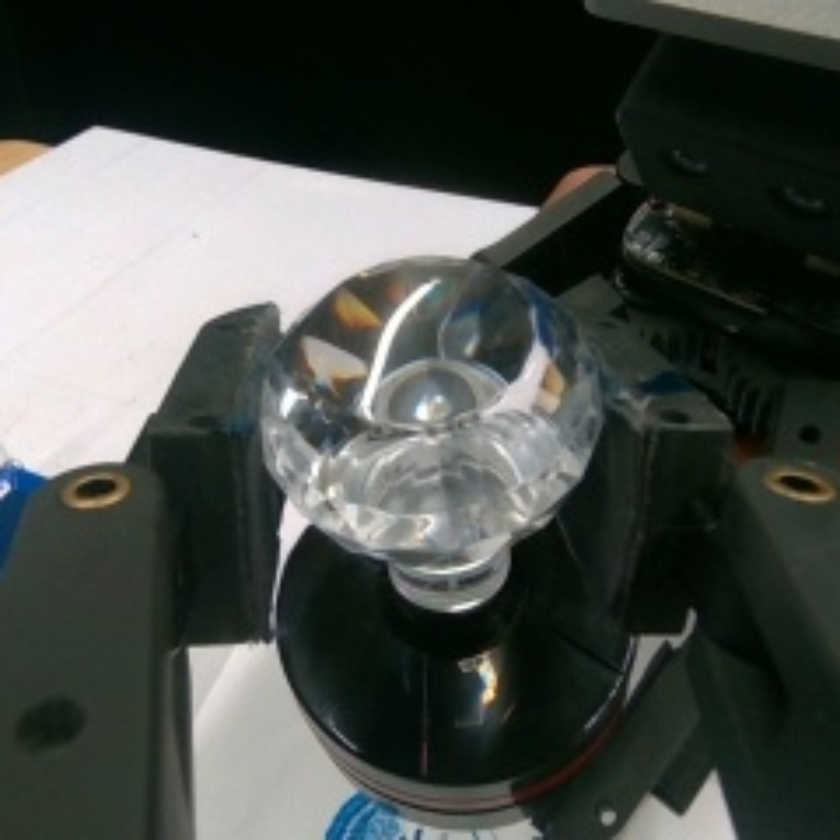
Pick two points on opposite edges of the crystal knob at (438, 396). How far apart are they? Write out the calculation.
Physical size ≈ 3.9 cm
Edges: (337, 538), (523, 280)
Apparent size = sqrt((523 - 337)^2 + (538 - 280)^2) = 318 px
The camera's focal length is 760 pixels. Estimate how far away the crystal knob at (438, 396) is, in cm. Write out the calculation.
Depth = focal length * physical size / apparent size = 760 * 3.9 / 318 = 9.3 cm
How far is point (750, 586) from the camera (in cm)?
7.1
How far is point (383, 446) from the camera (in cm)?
8.3
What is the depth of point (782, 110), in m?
0.102
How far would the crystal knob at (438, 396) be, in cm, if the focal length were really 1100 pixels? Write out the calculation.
Depth = focal length * physical size / apparent size = 1100 * 3.9 / 318 = 13.5 cm
